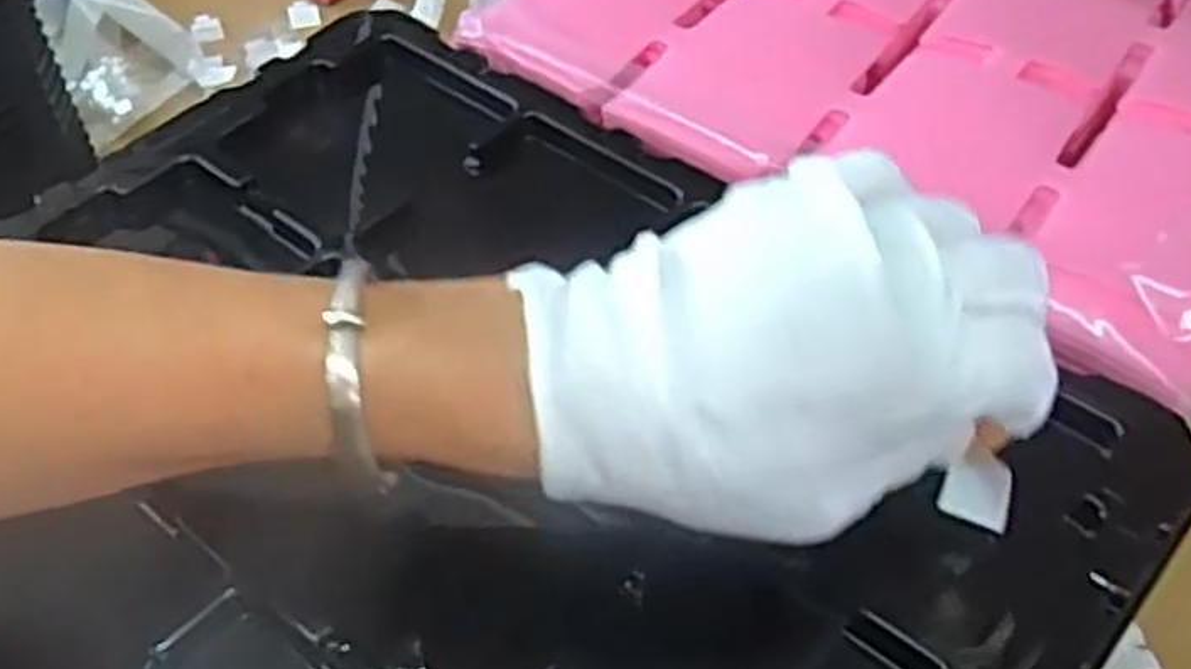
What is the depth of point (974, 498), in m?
0.297
